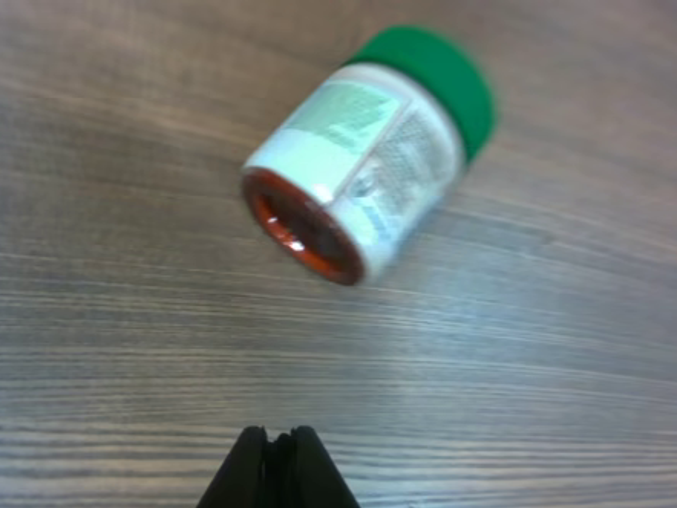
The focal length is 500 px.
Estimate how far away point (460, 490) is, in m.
0.280
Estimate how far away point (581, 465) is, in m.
0.318
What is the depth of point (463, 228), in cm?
26.5
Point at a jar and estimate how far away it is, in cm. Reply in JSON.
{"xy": [349, 173], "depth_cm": 16.2}
